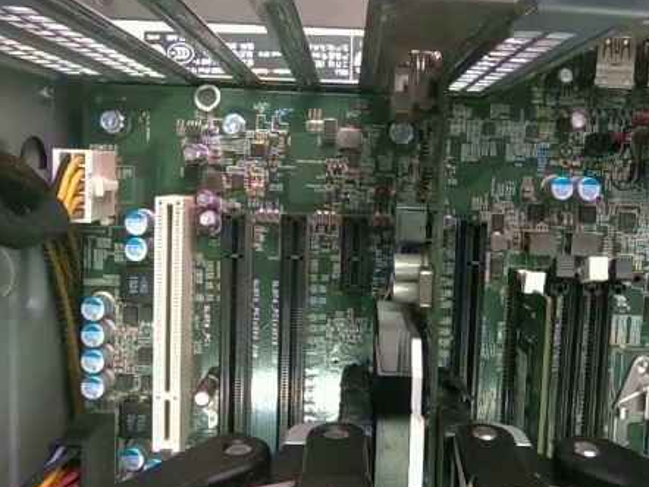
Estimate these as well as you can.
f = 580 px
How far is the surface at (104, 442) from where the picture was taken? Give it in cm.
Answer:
20.4 cm
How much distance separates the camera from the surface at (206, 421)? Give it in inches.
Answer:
8.3 in
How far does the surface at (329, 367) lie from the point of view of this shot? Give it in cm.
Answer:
20.9 cm
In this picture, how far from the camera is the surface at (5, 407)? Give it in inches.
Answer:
7.2 in
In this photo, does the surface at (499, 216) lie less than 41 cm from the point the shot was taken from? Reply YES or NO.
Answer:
YES
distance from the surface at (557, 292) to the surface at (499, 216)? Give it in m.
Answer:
0.032 m
